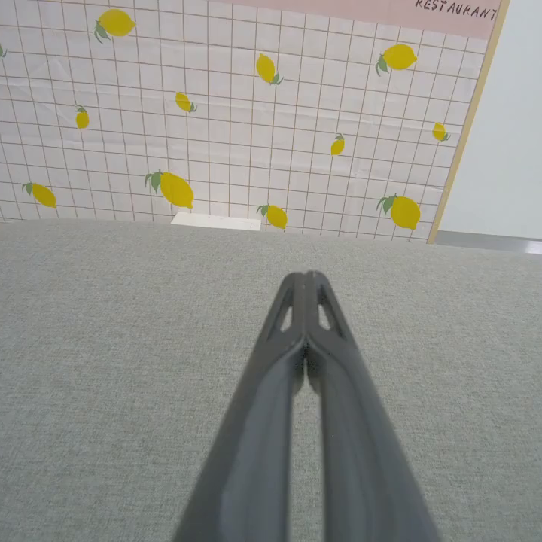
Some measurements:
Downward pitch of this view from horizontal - 33°
